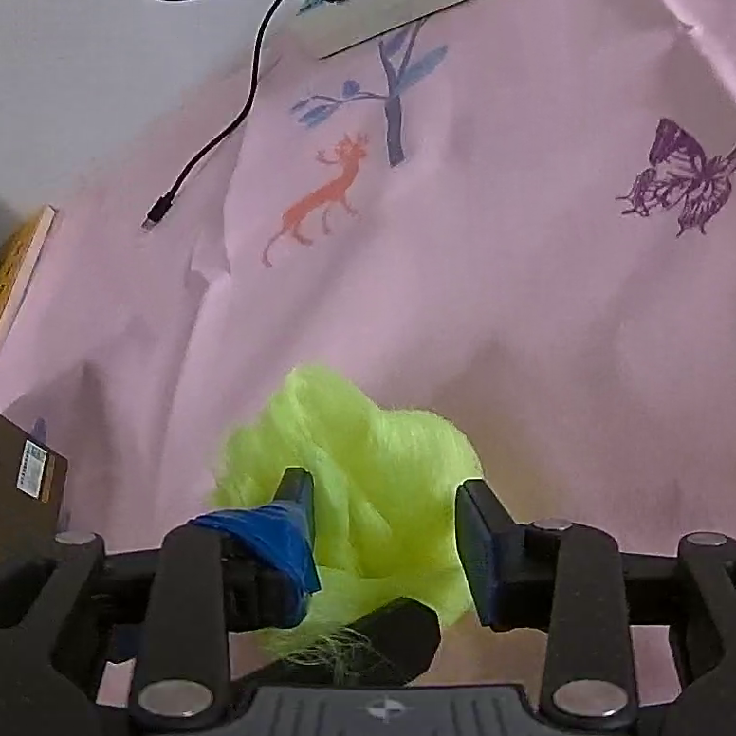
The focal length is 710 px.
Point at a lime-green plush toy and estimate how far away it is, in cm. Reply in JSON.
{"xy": [388, 470], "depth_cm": 13.9}
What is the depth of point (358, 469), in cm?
13.9
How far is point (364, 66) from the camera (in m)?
0.402
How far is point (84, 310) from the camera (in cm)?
43.6
